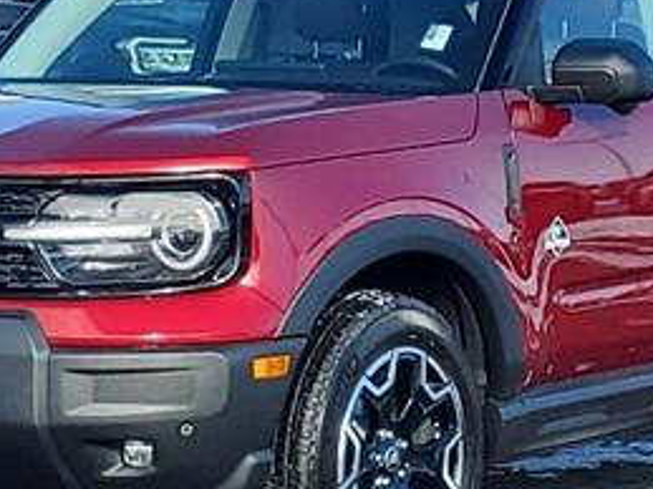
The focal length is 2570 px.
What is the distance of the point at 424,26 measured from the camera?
7.07 m

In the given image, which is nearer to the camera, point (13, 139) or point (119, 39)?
point (13, 139)

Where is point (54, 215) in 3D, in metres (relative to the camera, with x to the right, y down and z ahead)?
(-0.62, -0.07, 5.89)

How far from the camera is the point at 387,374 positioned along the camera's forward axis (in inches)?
251

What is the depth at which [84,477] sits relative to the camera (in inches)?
232

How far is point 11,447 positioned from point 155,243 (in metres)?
0.57

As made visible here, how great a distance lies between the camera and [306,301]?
6.09 m

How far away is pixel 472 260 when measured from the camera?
6.60 m

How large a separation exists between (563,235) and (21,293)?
169 cm

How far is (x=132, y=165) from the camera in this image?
5915 millimetres

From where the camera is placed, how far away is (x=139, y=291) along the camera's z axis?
5.90 metres

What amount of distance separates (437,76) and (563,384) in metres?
0.92

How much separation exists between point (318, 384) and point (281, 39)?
54.2 inches

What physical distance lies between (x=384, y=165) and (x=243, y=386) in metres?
0.77

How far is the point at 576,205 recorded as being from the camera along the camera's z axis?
6.97 m

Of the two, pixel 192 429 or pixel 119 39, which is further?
pixel 119 39

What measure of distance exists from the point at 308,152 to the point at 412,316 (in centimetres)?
53

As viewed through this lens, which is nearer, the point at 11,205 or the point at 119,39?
the point at 11,205

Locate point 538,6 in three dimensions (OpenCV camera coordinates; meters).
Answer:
(0.59, -0.66, 7.08)

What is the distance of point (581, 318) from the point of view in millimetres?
7017

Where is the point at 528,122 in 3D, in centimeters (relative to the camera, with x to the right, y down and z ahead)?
(54, -33, 688)
